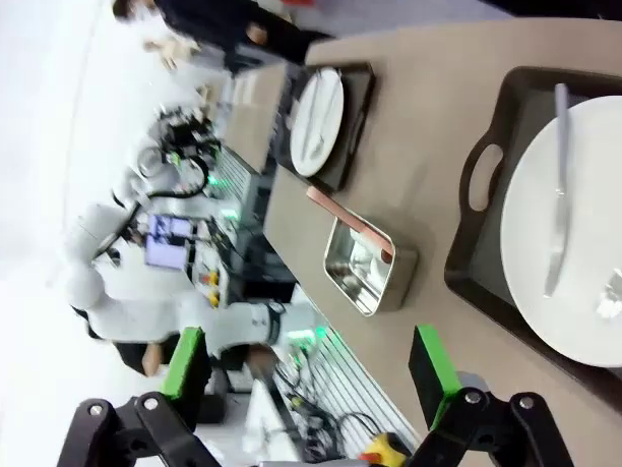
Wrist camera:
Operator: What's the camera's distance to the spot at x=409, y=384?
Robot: 51.1cm
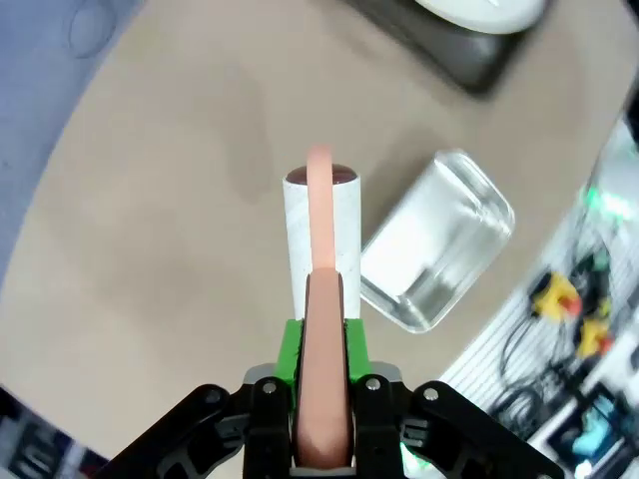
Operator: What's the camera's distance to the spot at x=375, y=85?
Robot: 36.7cm
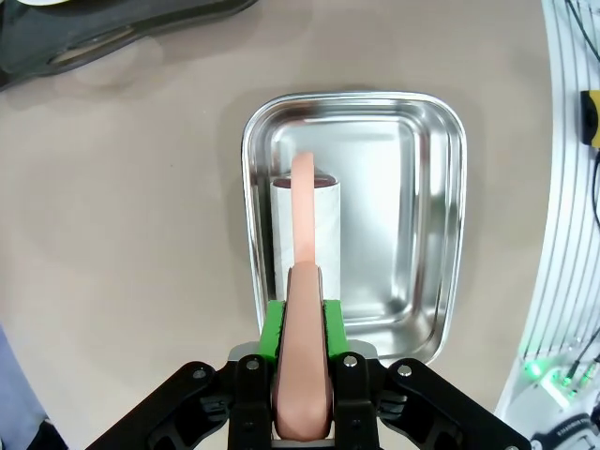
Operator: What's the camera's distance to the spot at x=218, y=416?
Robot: 9.9cm
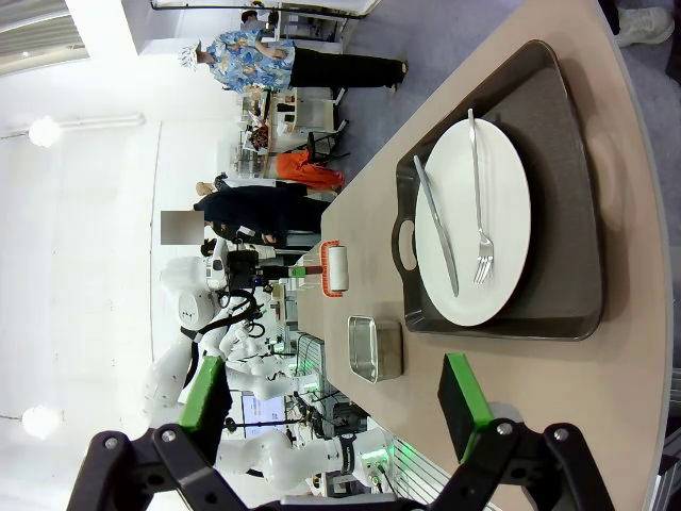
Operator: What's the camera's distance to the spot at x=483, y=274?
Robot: 43.7cm
